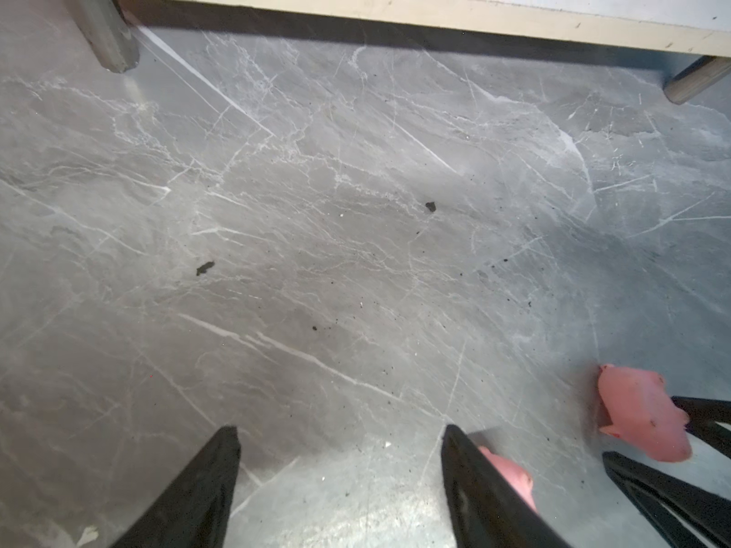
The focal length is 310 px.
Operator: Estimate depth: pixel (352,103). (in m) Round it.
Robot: 0.21 meters
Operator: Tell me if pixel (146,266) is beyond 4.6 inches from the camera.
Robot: yes
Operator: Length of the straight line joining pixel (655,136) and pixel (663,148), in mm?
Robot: 12 millimeters
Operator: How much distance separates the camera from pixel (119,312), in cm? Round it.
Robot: 14 centimeters
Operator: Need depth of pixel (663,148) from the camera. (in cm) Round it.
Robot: 29 centimeters
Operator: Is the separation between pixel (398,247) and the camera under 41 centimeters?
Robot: yes
